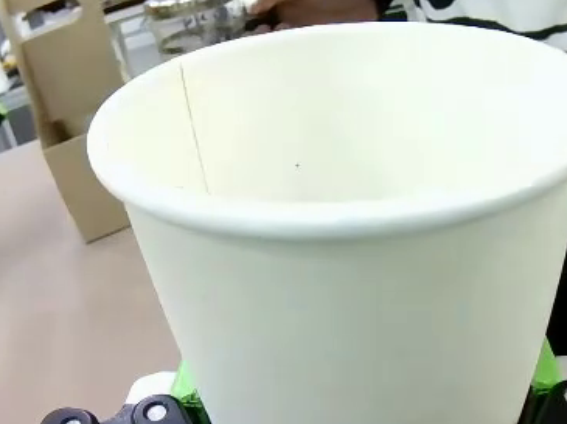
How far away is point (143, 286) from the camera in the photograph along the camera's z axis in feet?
1.317

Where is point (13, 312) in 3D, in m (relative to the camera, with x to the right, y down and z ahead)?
(-0.213, 0.081, 0.405)

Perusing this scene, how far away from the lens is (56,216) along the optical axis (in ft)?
1.762

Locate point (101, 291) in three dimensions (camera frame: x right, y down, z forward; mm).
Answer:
(-136, 60, 407)

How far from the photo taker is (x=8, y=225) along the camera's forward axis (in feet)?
1.790

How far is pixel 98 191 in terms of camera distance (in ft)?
1.510

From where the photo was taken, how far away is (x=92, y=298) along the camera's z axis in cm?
40.0

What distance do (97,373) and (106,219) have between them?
17.6 centimetres

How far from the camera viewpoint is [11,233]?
1.728 feet

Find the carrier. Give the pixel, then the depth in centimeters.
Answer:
(70, 100), 50.2 centimeters

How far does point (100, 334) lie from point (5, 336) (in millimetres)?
88

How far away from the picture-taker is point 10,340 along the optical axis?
374 mm

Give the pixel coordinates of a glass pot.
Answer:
[196,20]

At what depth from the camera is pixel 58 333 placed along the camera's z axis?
0.372 meters
